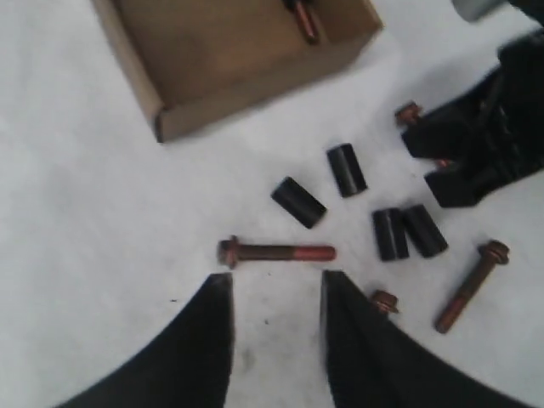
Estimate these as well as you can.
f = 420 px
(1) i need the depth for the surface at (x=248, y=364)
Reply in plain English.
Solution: Roughly 0.255 m from the viewpoint.
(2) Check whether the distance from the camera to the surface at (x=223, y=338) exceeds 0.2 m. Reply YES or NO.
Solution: NO
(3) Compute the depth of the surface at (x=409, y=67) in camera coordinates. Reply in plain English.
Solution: Looks like 0.341 m.
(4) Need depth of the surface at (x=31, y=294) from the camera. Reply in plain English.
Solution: Its depth is about 0.246 m.
